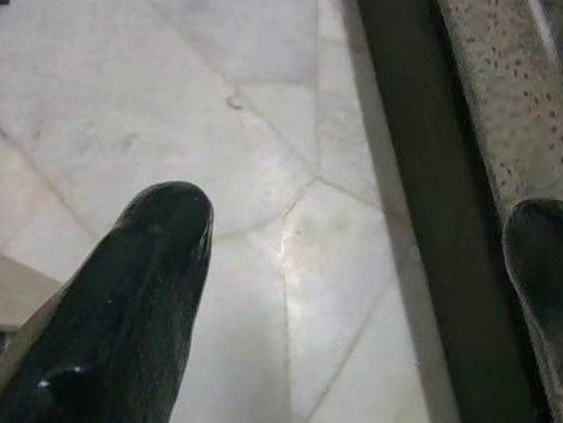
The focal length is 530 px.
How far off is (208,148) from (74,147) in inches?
7.09

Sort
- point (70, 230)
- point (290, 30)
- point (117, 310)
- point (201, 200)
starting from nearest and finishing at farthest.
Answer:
point (117, 310), point (201, 200), point (70, 230), point (290, 30)

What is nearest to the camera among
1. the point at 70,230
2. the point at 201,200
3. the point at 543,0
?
the point at 201,200

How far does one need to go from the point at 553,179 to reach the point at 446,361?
36.5 cm

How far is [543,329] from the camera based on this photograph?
0.087 metres

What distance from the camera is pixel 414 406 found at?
0.740 m

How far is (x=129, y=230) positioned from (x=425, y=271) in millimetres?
750

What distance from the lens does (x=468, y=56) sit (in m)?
0.599

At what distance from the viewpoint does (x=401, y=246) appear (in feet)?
2.601

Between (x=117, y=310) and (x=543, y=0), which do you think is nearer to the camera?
(x=117, y=310)

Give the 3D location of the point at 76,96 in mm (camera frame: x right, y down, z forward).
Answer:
(-289, -165, 762)

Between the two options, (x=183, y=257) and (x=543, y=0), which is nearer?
(x=183, y=257)

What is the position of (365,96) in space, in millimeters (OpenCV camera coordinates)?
(137, -189, 842)

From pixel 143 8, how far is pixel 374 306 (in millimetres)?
573

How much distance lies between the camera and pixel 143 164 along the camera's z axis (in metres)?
0.755

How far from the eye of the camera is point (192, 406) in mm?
687

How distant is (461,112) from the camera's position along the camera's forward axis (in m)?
0.617

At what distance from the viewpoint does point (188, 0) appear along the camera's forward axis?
832 millimetres

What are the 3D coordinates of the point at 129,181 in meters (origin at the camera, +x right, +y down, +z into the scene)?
(-0.209, -0.043, 0.746)

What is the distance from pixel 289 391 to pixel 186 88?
1.501ft

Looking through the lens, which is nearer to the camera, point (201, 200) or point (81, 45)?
point (201, 200)

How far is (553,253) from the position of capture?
0.084m

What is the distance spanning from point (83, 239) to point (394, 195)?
450 mm
